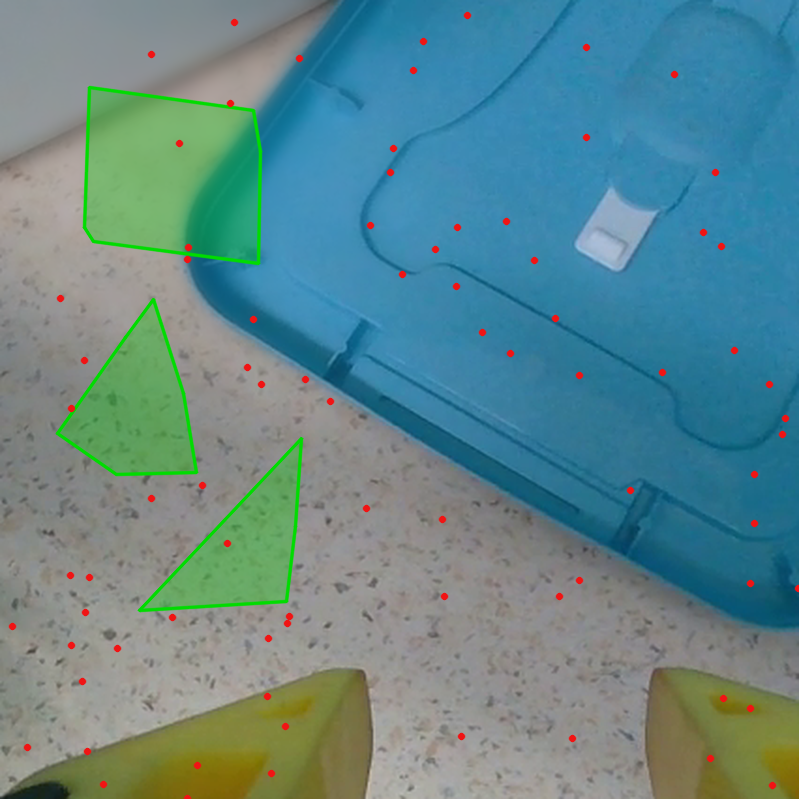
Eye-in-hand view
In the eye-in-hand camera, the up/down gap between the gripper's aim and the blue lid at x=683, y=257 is 1.5 cm up.
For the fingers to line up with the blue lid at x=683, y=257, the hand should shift 6.1 cm right.
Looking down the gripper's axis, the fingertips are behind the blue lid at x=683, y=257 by 18.2 cm.
